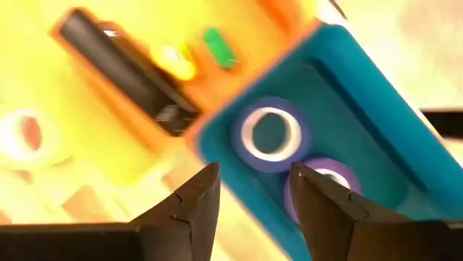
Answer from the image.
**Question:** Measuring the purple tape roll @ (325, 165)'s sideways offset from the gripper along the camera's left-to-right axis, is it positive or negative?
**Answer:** Positive

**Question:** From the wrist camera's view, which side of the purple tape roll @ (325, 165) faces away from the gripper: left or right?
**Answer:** Right

